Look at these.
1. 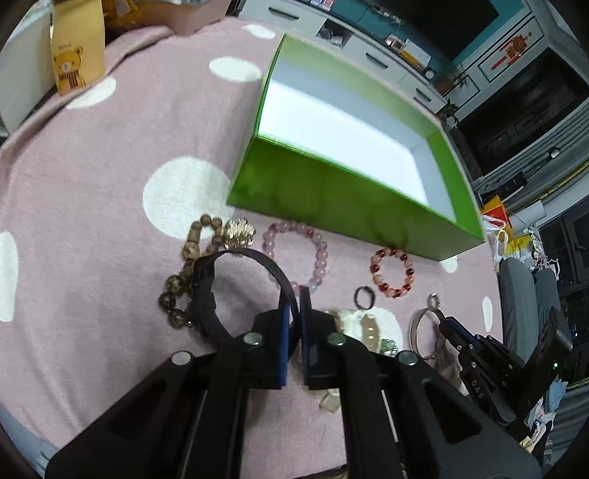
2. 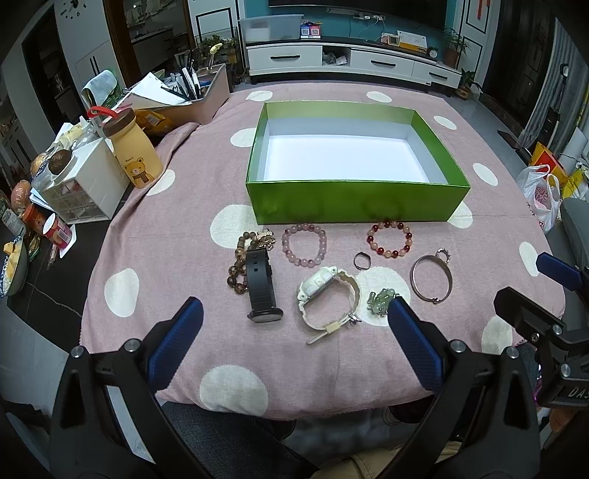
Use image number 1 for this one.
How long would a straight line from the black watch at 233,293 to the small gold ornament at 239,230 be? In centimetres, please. Approx. 4.1cm
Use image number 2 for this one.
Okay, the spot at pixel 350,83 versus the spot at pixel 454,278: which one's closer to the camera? The spot at pixel 454,278
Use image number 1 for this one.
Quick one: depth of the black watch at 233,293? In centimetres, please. Approx. 14.4cm
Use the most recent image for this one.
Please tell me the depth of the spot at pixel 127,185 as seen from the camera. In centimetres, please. Approx. 34.7cm
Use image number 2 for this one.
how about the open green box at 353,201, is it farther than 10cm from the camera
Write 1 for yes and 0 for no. 1
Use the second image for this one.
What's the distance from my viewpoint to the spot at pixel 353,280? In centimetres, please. Approx. 21.7cm
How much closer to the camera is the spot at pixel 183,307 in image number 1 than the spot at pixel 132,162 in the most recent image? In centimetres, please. 16.8cm
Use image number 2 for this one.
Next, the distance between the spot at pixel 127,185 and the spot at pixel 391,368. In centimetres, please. Approx. 51.0cm
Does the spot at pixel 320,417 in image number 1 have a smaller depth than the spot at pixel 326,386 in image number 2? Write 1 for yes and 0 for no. 1
